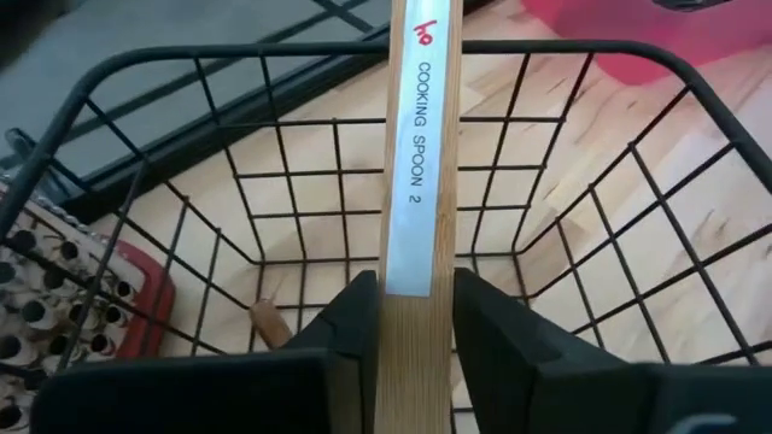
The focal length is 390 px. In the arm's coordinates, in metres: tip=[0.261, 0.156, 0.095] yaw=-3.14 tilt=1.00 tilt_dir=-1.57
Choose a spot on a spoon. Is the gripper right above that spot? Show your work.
Spoon: pixel (419, 158)
Where the gripper would land: (424, 288)
Offset right in the image ≈ -0.002 m
Offset up in the image ≈ 0.025 m
Image right, in the arm's axes = (cos(yaw), sin(yaw)) = (cos(-3.14), sin(-3.14)) = (-1.000, -0.002)
Image up, in the arm's axes = (-sin(yaw), cos(yaw)) = (0.002, -1.000)
Move = offset right × image right + offset up × image up = -0.002 × (-1.000, -0.002) + 0.025 × (0.002, -1.000) = (0.002, -0.025) m
Target = tip + move = (0.261, 0.156) + (0.002, -0.025) = (0.263, 0.131) m
Length of the move = √(0.002² + (-0.025)²) = 0.025 m
Lined up (within 0.02 m)? 0.025 ≥ 0.02, so no
